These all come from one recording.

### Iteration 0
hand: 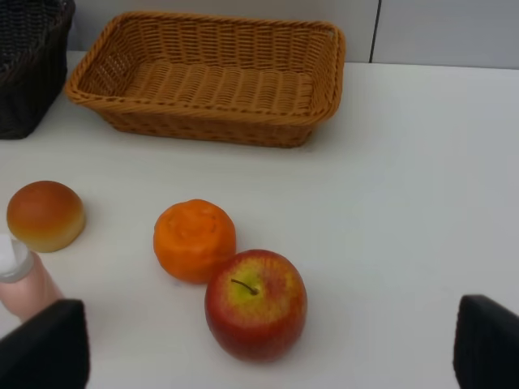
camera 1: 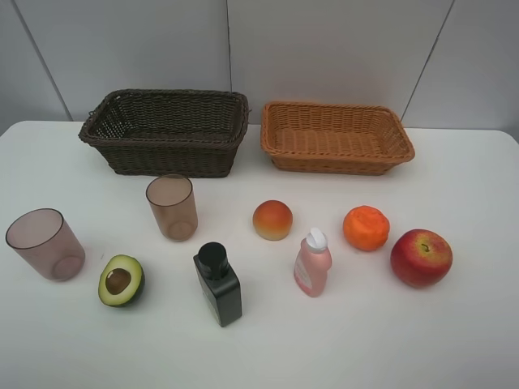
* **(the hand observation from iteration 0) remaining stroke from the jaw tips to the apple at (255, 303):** 19.0cm

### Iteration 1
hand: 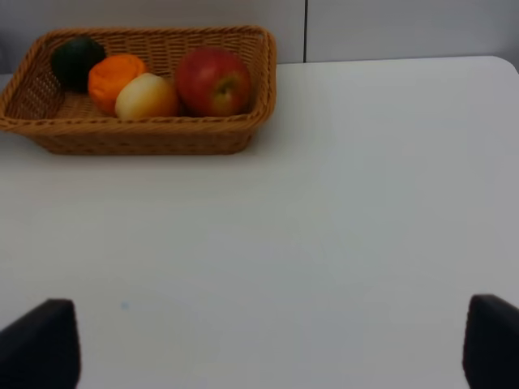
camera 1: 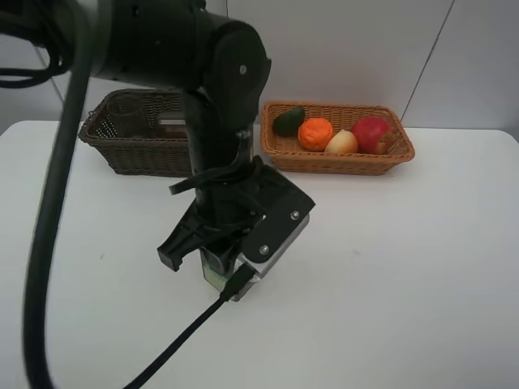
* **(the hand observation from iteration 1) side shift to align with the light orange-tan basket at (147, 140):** left 12.4cm
